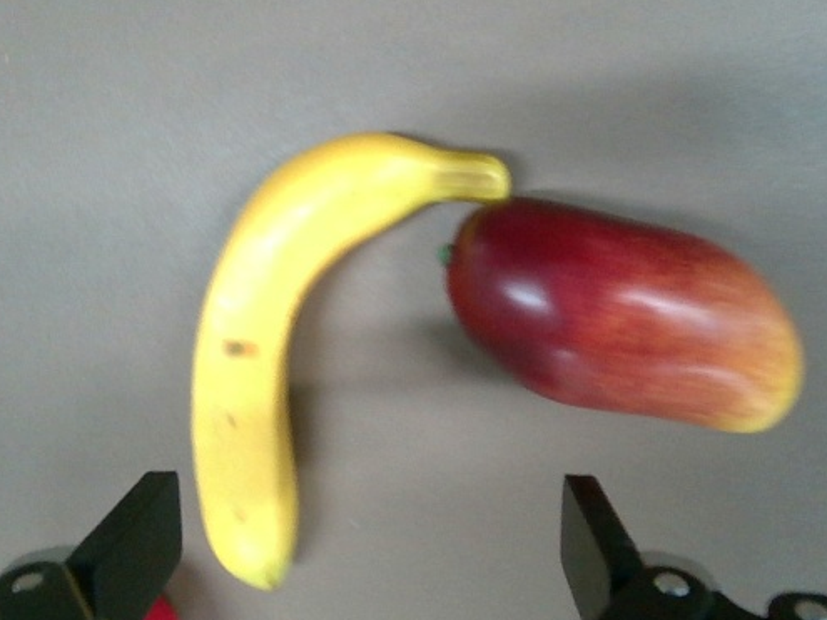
**Question:** Move the end effector until it points at the oblong red-yellow fruit at (x=624, y=313) — how far in each direction, sideways and vertical? [m] Answer in JSON. Count right and up as positive.
**Answer:** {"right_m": 0.073, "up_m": 0.045}

**Question:** Work out how far the gripper fingertips are from the banana at (x=274, y=341). [m] Answer in JSON.
**Answer:** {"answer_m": 0.083}

**Question:** In gripper-forward terms, how far away is the oblong red-yellow fruit at (x=624, y=313) from the tips? [m] Answer in JSON.
**Answer:** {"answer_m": 0.031}

